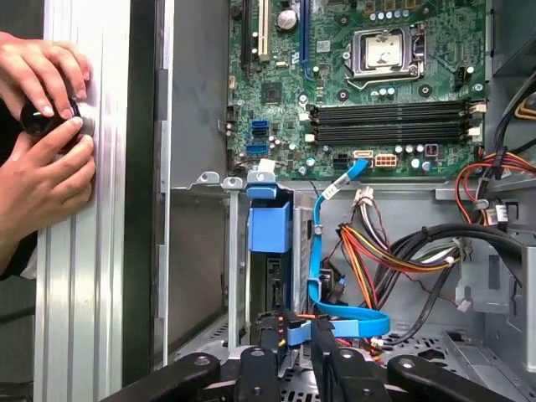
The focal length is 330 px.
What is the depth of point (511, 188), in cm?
23.5
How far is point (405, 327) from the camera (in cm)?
31.1
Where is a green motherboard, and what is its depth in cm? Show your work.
Location: (300, 66)
Edge pixels: (229, 90), (485, 90)
Size in pixels = 485 − 229 = 256 px
True size ≈ 24.2 cm
Depth = focal length × true size ÷ size in pixels = 330 × 24.2 ÷ 256 = 31.2 cm
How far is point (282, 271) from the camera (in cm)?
19.9
